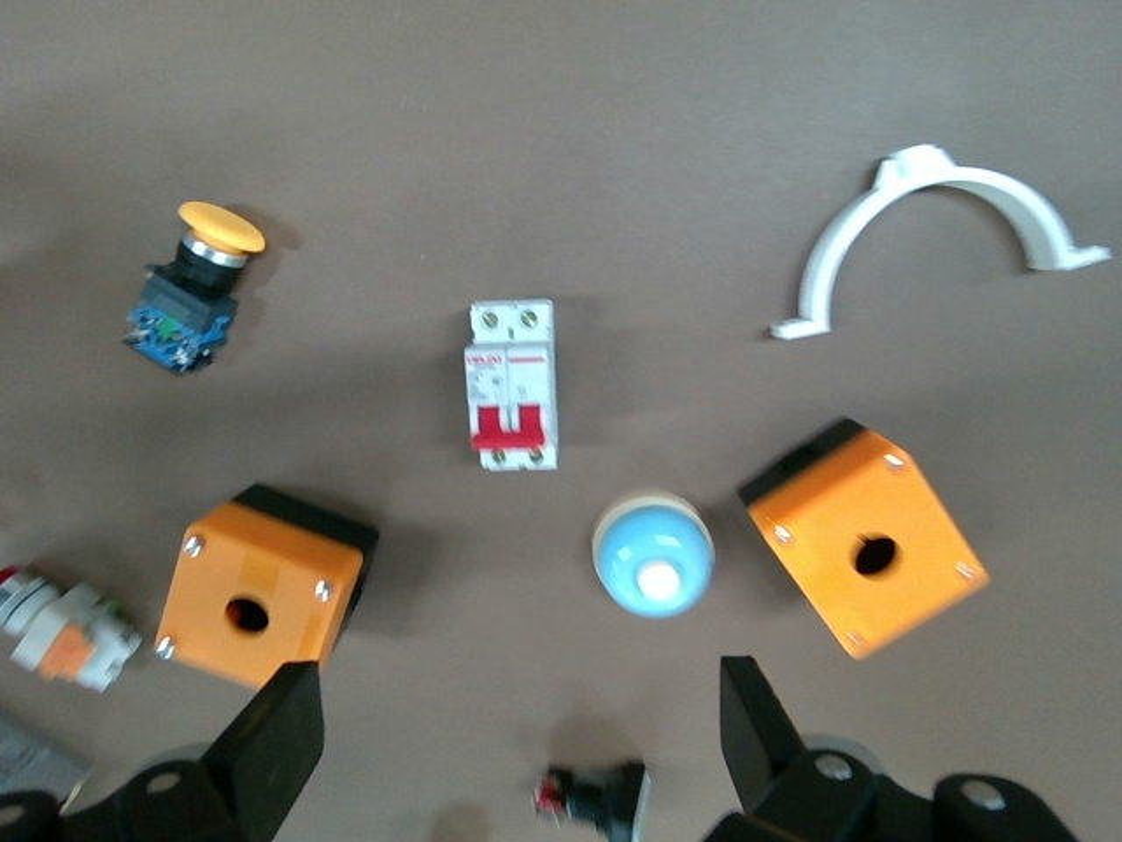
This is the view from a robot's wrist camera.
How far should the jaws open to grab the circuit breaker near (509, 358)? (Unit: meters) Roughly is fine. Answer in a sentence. The width across the circuit breaker near (509, 358) works out to 0.04 meters.
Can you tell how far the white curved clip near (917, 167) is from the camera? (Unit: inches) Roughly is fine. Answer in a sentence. The z-distance from the camera to the white curved clip near (917, 167) is 12 inches.
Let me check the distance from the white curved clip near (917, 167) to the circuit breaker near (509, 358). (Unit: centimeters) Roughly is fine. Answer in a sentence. The white curved clip near (917, 167) and the circuit breaker near (509, 358) are 21 centimeters apart.
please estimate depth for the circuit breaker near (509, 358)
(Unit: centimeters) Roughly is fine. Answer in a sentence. From the lens, the circuit breaker near (509, 358) is about 29 centimeters away.
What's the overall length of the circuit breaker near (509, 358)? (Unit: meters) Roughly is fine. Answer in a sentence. In real life, the circuit breaker near (509, 358) is about 0.08 meters long.
